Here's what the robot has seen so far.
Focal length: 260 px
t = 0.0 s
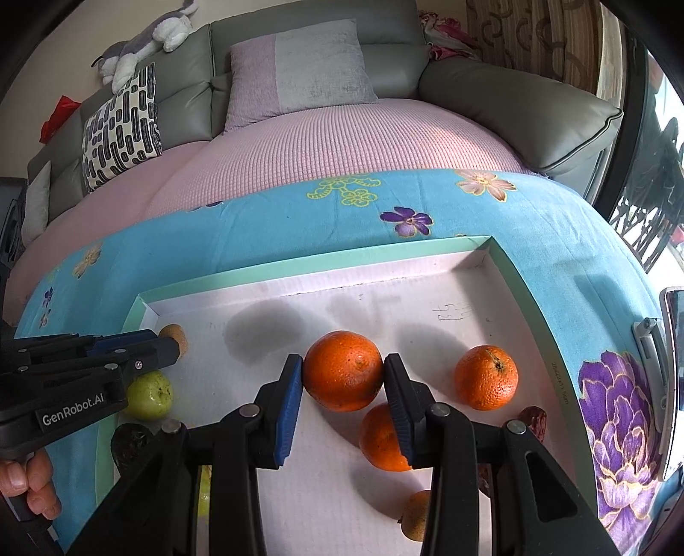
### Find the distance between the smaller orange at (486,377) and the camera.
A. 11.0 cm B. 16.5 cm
A.

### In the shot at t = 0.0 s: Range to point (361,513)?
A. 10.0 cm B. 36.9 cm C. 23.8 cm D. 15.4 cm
A.

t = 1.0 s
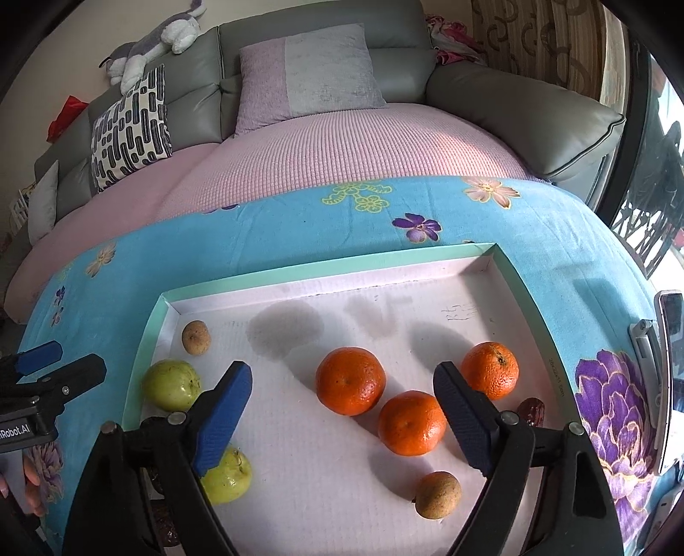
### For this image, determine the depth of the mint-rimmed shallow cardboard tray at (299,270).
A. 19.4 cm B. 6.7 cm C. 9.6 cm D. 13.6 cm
A.

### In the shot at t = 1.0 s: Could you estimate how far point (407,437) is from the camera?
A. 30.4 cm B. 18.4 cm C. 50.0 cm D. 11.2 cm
D.

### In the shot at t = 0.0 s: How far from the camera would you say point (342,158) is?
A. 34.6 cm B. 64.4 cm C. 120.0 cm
A.

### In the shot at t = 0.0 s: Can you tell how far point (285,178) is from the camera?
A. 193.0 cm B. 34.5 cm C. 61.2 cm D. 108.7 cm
B.

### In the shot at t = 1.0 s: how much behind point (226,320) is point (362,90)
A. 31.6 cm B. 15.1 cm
A.

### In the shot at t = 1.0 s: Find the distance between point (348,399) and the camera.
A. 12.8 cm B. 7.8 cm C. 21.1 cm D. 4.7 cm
A.

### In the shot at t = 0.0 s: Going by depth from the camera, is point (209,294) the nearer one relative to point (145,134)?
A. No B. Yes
B.

